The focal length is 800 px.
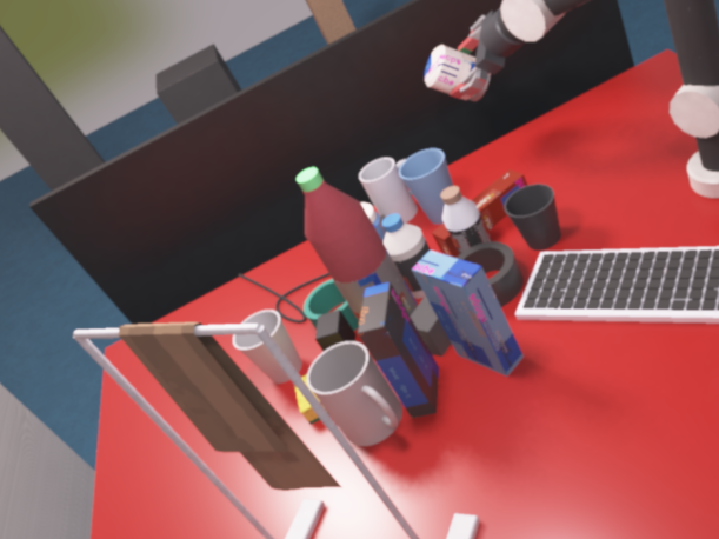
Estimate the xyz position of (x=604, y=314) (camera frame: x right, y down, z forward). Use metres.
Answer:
(0.327, 0.061, 1.049)

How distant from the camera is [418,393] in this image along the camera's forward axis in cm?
105.0

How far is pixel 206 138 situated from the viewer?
1620mm

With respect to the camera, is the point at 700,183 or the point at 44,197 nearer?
the point at 700,183

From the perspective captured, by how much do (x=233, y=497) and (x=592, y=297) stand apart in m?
0.535

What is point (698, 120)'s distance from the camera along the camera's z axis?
1067 millimetres

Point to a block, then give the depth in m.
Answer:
[333, 330], 1.209 m

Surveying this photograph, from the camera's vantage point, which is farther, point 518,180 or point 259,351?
point 518,180

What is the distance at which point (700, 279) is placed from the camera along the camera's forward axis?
1.013 m

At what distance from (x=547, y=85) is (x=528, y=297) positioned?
2.448 ft

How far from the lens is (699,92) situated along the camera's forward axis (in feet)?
3.396

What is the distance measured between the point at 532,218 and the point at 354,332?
1.088 ft

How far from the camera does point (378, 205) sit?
1434mm

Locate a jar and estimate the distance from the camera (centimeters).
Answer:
(450, 71), 137.9 centimeters

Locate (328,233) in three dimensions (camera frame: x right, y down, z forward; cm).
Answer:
(-4.0, -4.7, 106.2)

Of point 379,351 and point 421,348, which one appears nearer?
point 379,351

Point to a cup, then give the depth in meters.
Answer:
(428, 183), 1.331 meters

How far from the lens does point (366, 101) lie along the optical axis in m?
1.648

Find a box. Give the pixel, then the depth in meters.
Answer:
[468,311], 1.004 meters

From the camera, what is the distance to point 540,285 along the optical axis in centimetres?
114.1

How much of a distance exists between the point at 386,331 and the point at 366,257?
0.475ft
